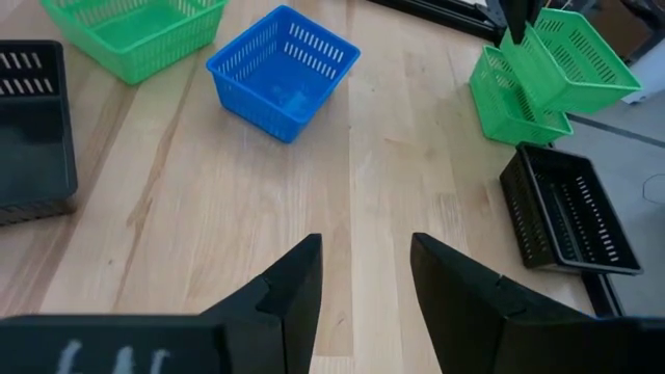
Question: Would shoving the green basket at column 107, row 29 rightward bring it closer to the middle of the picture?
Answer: yes

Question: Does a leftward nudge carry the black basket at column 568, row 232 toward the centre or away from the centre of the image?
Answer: toward the centre

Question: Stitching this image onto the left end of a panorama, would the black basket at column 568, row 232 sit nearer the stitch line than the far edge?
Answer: yes

